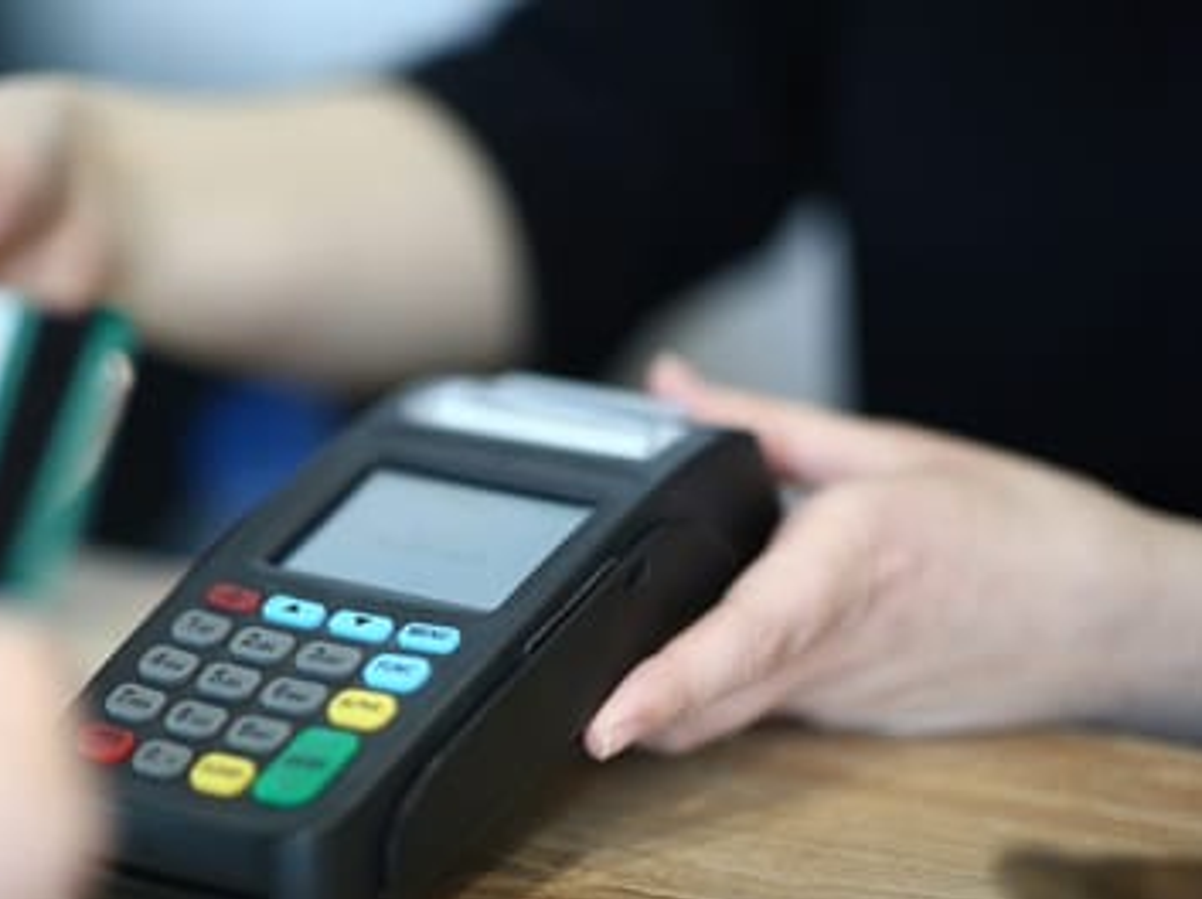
If I'm looking through this camera, how far away is the card payment terminal at pixel (406, 655)? Measure in cm.
=> 93.1 cm
For this image, is the terminal paper slot lid at pixel (549, 417) less than 50 cm away from the camera? Answer yes or no.
=> no
Tell me how far into the scene the point at (723, 219) sits, measured from the camera. Measure in cm.
=> 141.7 cm
